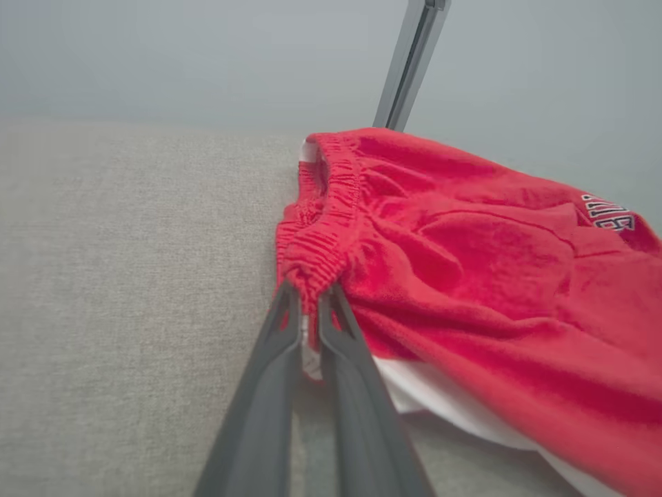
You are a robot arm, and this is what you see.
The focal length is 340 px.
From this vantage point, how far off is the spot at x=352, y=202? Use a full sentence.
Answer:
The range from the camera to the spot at x=352, y=202 is 6.8 inches.
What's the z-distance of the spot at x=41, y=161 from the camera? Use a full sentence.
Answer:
The spot at x=41, y=161 is at a depth of 8.3 inches.
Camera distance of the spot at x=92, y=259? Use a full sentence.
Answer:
From where the picture was taken, the spot at x=92, y=259 is about 6.1 inches away.
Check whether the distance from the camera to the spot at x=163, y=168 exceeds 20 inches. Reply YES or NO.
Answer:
NO.
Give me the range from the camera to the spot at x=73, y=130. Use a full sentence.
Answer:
From where the picture was taken, the spot at x=73, y=130 is about 10.2 inches away.
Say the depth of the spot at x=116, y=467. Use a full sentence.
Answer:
By my estimate, the spot at x=116, y=467 is 4.0 inches from the camera.
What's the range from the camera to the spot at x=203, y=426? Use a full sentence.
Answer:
The camera is separated from the spot at x=203, y=426 by 4.5 inches.
